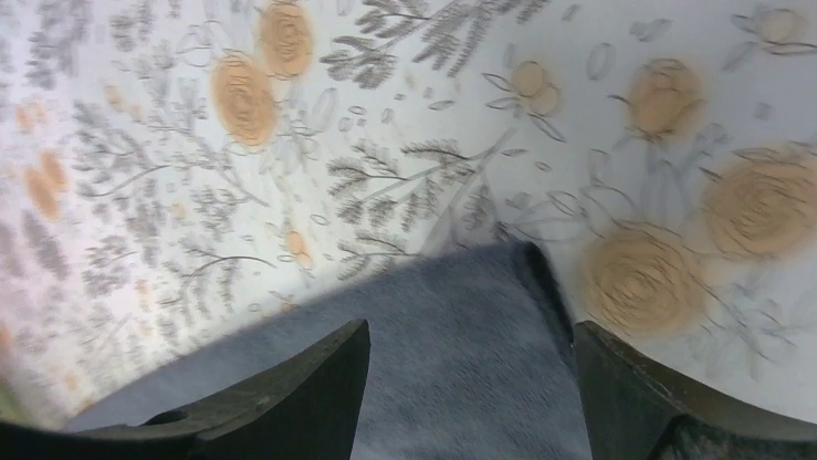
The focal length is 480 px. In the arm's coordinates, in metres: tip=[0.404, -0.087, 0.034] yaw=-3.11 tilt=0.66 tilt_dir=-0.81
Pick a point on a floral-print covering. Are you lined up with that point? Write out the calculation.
Floral-print covering: at (262, 146)
Where the gripper would land if it went straight down: (511, 287)
Error right in the picture: about -0.125 m
Error up in the picture: about 0.041 m
Picture right, in the arm's axes = (cos(yaw), sin(yaw)) = (cos(-3.11), sin(-3.11)) = (-1.000, -0.032)
Picture up, in the arm's axes = (-sin(yaw), cos(yaw)) = (0.032, -1.000)
Move = error right * picture right + error up * picture up = -0.125 * (-1.000, -0.032) + 0.041 * (0.032, -1.000) = (0.126, -0.037) m
Goal = tip + move = (0.404, -0.087) + (0.126, -0.037) = (0.530, -0.124) m
Distance to move = sqrt(0.126^2 + (-0.037)^2) = 0.131 m
Lined up (within 0.02 m)? 0.131 >= 0.02, so no
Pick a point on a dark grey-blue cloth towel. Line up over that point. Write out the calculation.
Dark grey-blue cloth towel: at (473, 459)
Where the gripper would land if it went straight down: (511, 287)
Error right in the picture: about -0.015 m
Error up in the picture: about -0.088 m
Picture right, in the arm's axes = (cos(yaw), sin(yaw)) = (cos(-3.11), sin(-3.11)) = (-1.000, -0.032)
Picture up, in the arm's axes = (-sin(yaw), cos(yaw)) = (0.032, -1.000)
Move = error right * picture right + error up * picture up = -0.015 * (-1.000, -0.032) + (-0.088) * (0.032, -1.000) = (0.012, 0.088) m
Goal = tip + move = (0.404, -0.087) + (0.012, 0.088) = (0.416, 0.001) m
Distance to move = sqrt(0.012^2 + 0.088^2) = 0.089 m
Lined up before the move (within 0.02 m)? 0.089 >= 0.02, so no
